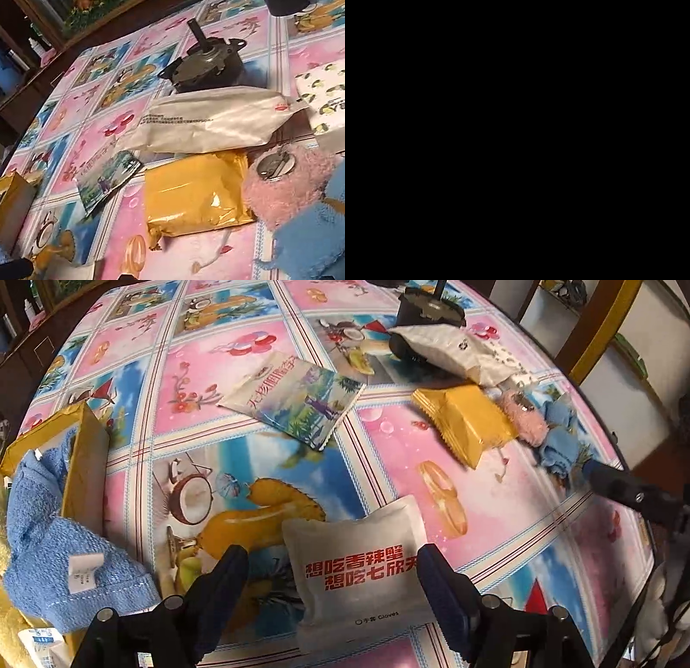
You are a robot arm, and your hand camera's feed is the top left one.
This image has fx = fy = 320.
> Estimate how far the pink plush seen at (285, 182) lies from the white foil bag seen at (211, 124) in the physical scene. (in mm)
71 millimetres
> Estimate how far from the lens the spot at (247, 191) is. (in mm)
173 millimetres
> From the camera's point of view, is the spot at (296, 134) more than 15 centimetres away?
yes
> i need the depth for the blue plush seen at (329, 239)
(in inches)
4.6 inches
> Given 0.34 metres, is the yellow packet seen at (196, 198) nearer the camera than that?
yes
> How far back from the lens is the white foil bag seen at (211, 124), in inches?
8.4 inches
